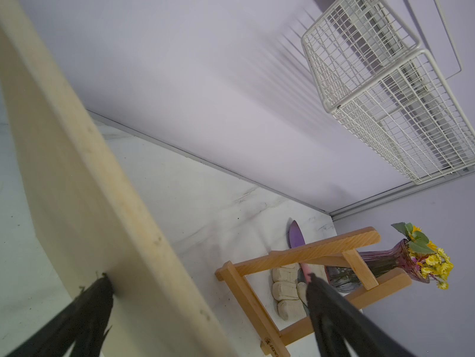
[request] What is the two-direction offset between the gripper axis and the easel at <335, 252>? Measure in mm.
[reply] right by 191 millimeters, down by 153 millimeters
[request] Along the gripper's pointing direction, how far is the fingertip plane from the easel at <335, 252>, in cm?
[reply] 16.7 centimeters
